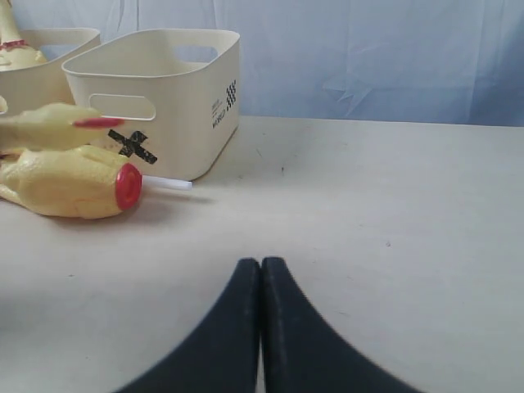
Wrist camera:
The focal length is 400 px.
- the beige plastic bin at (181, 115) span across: 21.8 cm
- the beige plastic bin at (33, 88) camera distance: 48.5 cm
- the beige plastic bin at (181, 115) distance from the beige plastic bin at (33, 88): 18.5 cm
